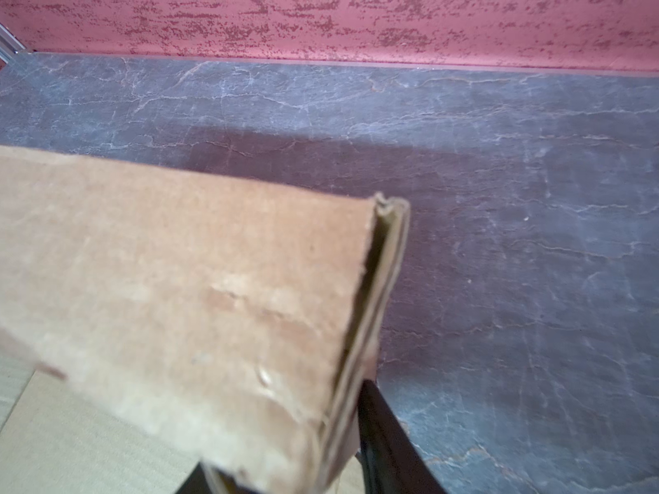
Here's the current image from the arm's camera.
Question: Figure out the depth difference between point (258,131) and the closer point (209,232)
[A] 21.5 cm
[B] 9.9 cm
[C] 46.6 cm
Answer: [A] 21.5 cm

Question: i need the depth for point (183,98)
[A] 33.1 cm
[B] 19.7 cm
[C] 55.5 cm
Answer: [A] 33.1 cm

Question: depth of point (376,397)
[A] 30.1 cm
[B] 8.4 cm
[C] 15.9 cm
[D] 4.5 cm
Answer: [B] 8.4 cm

Question: I'd like the distance from the camera to point (146,276).
[A] 13.7 cm
[B] 7.1 cm
Answer: [B] 7.1 cm

Question: Camera-to-point (622,347) range?
[A] 10.5 cm
[B] 18.0 cm
Answer: [B] 18.0 cm

Question: How much distance separates the camera from point (193,22)?
[A] 59.0 cm
[B] 20.3 cm
[C] 34.6 cm
[D] 11.9 cm
Answer: [C] 34.6 cm

Question: Could you tell me how far apart point (146,276) and point (183,98) really are?
[A] 65.9 cm
[B] 34.6 cm
[C] 125.5 cm
[D] 239.1 cm
Answer: [B] 34.6 cm

Question: Measure the straight-line distance from point (258,131) to point (376,397).
[A] 48.5 cm
[B] 27.5 cm
Answer: [B] 27.5 cm

